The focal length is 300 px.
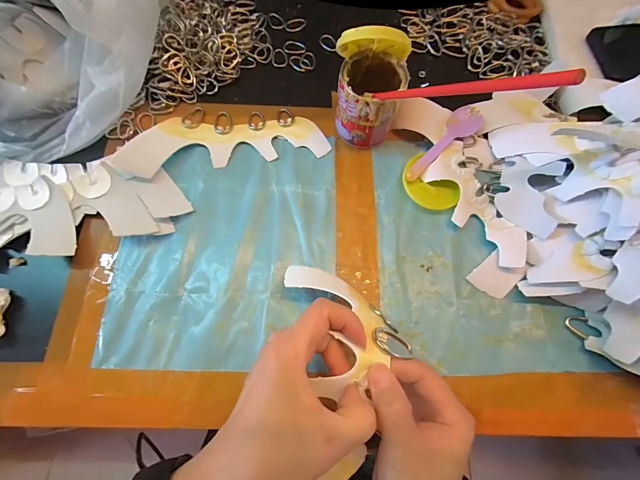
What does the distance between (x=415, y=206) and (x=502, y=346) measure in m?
0.152

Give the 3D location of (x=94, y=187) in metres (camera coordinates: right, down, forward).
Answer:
(-0.229, -0.053, 0.305)

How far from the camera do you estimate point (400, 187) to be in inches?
12.70

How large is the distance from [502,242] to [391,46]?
0.706 ft

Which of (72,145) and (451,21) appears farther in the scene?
(451,21)

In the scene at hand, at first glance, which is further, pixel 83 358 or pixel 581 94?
pixel 581 94

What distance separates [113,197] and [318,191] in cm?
20.8

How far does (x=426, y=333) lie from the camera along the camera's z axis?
0.276m

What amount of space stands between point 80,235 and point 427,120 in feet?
1.248

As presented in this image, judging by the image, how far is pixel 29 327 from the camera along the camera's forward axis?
275 millimetres

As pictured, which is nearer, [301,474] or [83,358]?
[301,474]

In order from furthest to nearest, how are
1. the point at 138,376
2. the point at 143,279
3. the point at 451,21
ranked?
1. the point at 451,21
2. the point at 143,279
3. the point at 138,376

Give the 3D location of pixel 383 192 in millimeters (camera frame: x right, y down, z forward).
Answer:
(67, -51, 322)

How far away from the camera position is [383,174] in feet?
1.079

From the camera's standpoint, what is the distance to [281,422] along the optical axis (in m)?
0.160

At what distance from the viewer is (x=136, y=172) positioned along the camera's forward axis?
309 millimetres

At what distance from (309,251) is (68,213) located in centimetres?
23.9

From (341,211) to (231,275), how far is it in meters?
0.127

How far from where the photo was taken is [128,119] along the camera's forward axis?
0.344m

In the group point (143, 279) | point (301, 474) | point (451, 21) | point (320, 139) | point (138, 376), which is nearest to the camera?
point (301, 474)

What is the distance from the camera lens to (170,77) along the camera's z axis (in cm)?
34.9

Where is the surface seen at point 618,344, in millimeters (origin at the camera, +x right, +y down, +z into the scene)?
(245, 86, 248)

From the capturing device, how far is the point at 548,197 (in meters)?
0.288
